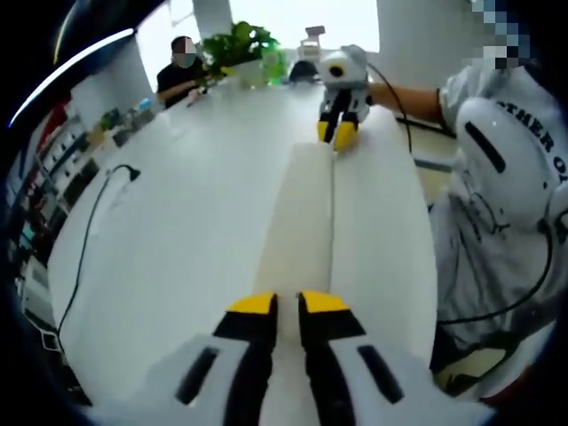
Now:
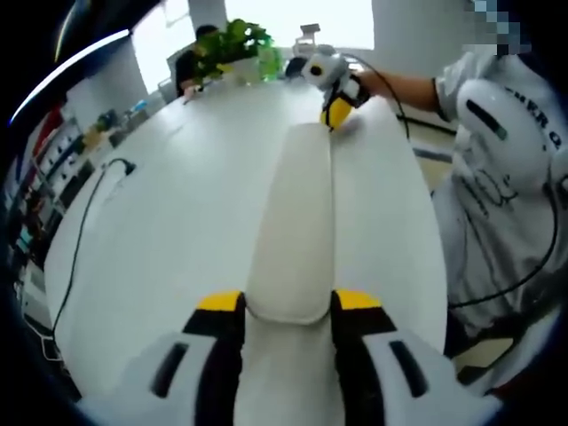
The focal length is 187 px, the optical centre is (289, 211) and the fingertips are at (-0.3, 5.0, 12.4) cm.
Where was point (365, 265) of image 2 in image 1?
[358, 281]
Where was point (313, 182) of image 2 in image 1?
[313, 201]
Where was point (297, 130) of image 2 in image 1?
[303, 148]
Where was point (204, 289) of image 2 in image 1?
[211, 297]
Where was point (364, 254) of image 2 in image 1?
[358, 270]
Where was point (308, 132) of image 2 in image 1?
[313, 151]
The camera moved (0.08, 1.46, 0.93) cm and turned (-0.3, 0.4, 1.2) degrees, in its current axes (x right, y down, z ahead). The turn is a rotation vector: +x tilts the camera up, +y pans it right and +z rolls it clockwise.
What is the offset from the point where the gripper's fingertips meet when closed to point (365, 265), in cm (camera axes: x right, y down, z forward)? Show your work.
In image 1: (358, 281)
Lens distortion: too large to triangulate
Estimated depth ≈ 14.0 cm
Right of the camera ≈ 6.2 cm
Down from the camera ≈ 4.5 cm
Offset = (right, down, depth) − fingertips = (6.2, 4.5, 14.0) − (-0.3, 5.0, 12.4) = (6.5, -0.5, 1.6) cm
Between the fingers? no
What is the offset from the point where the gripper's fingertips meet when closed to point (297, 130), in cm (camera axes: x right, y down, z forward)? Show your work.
In image 1: (303, 148)
Lens distortion: too large to triangulate
Estimated depth ≈ 24.2 cm
Right of the camera ≈ 1.1 cm
Down from the camera ≈ -11.2 cm
Offset = (right, down, depth) − fingertips = (1.1, -11.2, 24.2) − (-0.3, 5.0, 12.4) = (1.4, -16.2, 11.8) cm
Between the fingers? no
